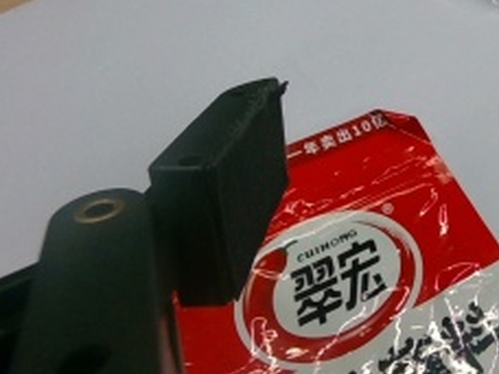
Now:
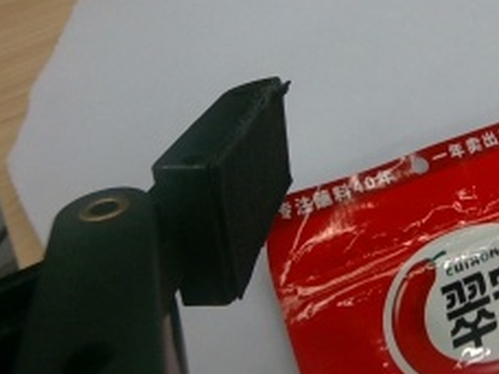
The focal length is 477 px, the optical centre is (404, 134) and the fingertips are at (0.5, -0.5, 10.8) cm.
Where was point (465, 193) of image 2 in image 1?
[318, 186]
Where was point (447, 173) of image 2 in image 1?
[302, 169]
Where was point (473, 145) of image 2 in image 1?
[328, 142]
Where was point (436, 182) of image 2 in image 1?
[291, 177]
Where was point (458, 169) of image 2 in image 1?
[313, 164]
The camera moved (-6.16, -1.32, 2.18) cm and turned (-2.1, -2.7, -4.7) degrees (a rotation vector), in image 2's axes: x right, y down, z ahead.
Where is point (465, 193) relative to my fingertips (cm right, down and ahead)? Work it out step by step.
Match in image 1: (318, 186)
Lens distortion: small
With the camera's turn undone = (318, 186) rotated by (2.1, 2.7, 4.7) degrees = (338, 162)
Disparity in x = 338 - 465 = -127 px
Pixels from centre = 338 - 404 = -66 px
Depth = (focal length · move right - pixels from centre · move ahead) / disparity = (477 · (-6.16) - (-66) · 2.18) / (-127) = (-2938.32 - (-143.88)) / (-127) = -2794.44 / (-127) = 22.0 cm
Right of the camera = (x - centre x) · depth / focal length = (465 - 404) · 22.0 / 477 = 2.8 cm
Down from the camera = (y - centre y) · depth / focal length = (193 - 134) · 22.0 / 477 = 2.7 cm
From the fingertips = (right, down, depth) - fingertips = (2.8, 2.7, 22.0) - (0.5, -0.5, 10.8) = (2.3, 3.2, 11.2) cm
Between the fingers? no
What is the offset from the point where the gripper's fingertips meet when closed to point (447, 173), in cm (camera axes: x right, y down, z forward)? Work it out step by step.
Match in image 1: (302, 169)
Lens distortion: small
With the camera's turn undone = (302, 169) rotated by (2.1, 2.7, 4.7) degrees = (324, 144)
Disparity in x = 324 - 447 = -123 px
Pixels from centre = 324 - 404 = -80 px
Depth = (focal length · move right - pixels from centre · move ahead) / disparity = (477 · (-6.16) - (-80) · 2.18) / (-123) = (-2938.32 - (-174.4)) / (-123) = -2763.92 / (-123) = 22.5 cm
Right of the camera = (x - centre x) · depth / focal length = (447 - 404) · 22.5 / 477 = 2.0 cm
Down from the camera = (y - centre y) · depth / focal length = (173 - 134) · 22.5 / 477 = 1.8 cm
From the fingertips = (right, down, depth) - fingertips = (2.0, 1.8, 22.5) - (0.5, -0.5, 10.8) = (1.5, 2.3, 11.7) cm
Between the fingers? no
